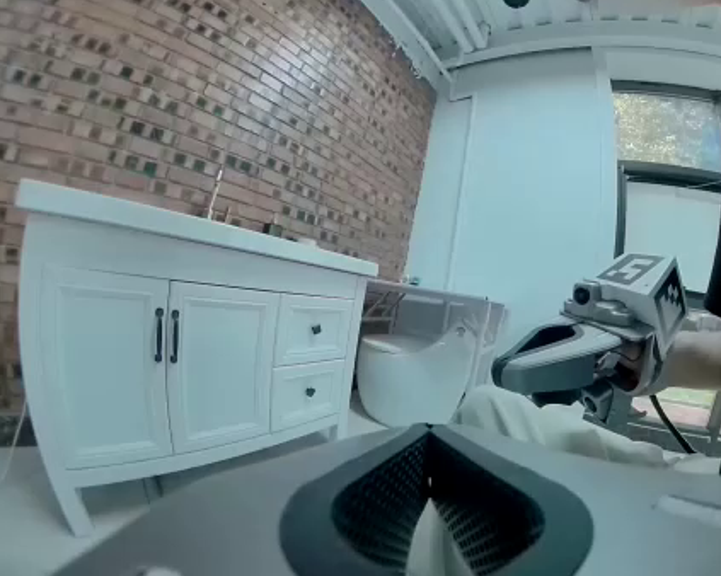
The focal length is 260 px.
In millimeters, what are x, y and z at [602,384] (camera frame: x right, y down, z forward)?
(194, 81, 143)

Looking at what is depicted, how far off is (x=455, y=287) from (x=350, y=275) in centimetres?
95.7

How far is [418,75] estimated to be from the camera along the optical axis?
1748mm

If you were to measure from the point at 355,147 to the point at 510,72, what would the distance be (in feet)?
4.761

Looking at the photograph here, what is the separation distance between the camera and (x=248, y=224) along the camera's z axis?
1130 millimetres

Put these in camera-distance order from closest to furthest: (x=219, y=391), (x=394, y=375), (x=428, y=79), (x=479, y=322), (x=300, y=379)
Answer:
(x=219, y=391)
(x=300, y=379)
(x=479, y=322)
(x=394, y=375)
(x=428, y=79)

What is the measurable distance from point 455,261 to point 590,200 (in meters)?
0.940

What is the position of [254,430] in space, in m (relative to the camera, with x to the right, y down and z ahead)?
(-0.338, 0.420, 0.729)

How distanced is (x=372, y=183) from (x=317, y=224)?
0.502m

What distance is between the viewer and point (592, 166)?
105.7 centimetres

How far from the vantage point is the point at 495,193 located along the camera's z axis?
1.499 meters

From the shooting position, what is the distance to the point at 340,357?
94.8 centimetres

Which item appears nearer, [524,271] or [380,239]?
[524,271]

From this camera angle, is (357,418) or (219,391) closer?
(219,391)

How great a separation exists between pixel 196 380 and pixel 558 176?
6.372 feet

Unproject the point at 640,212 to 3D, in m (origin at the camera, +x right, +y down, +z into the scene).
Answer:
(1.728, -0.538, 1.003)

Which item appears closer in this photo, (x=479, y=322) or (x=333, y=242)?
(x=479, y=322)

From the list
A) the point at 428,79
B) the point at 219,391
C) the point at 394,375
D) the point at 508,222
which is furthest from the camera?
the point at 428,79

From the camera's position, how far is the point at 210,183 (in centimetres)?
99.1

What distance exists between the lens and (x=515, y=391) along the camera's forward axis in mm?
152

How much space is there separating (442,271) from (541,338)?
5.264 feet

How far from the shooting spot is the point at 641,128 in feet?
3.135

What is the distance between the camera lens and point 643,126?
945 mm
